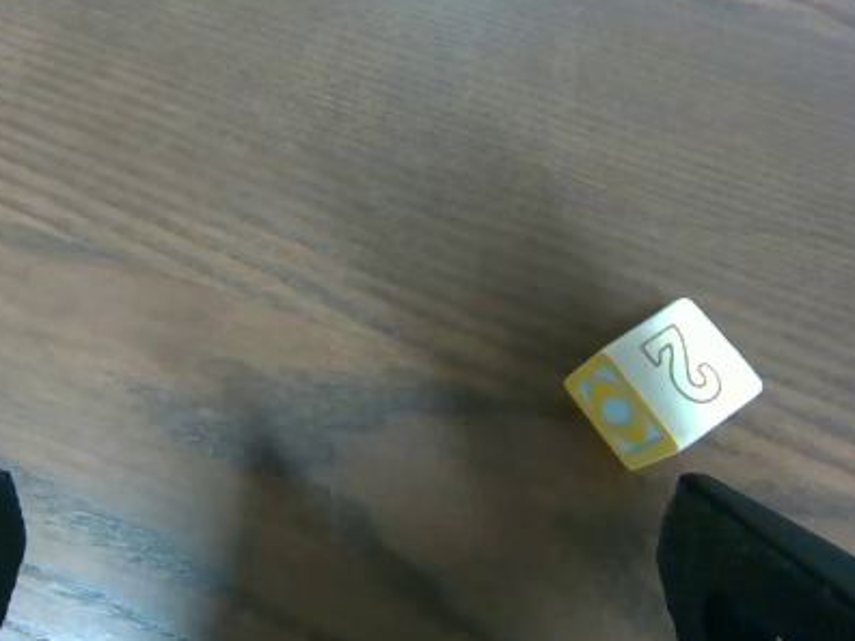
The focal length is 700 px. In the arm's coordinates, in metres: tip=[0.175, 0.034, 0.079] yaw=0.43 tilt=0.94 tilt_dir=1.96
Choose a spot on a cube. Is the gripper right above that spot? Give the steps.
Cube: pixel (668, 380)
Going straight down, the gripper lands at: (309, 563)
Gap right in the image ≈ 0.086 m
Gap up in the image ≈ 0.040 m
Image right, in the arm's axes = (cos(yaw), sin(yaw)) = (cos(0.43), sin(0.43)) = (0.909, 0.417)
Image up, in the arm's axes = (-sin(yaw), cos(yaw)) = (-0.417, 0.909)
Move = gap right * image right + gap up * image up = 0.086 * (0.909, 0.417) + 0.040 * (-0.417, 0.909) = (0.061, 0.072) m
Goal = tip + move = (0.175, 0.034) + (0.061, 0.072) = (0.236, 0.106) m
Length of the move = sqrt(0.061^2 + 0.072^2) = 0.094 m
Lined up (within 0.02 m)? 0.094 >= 0.02, so no
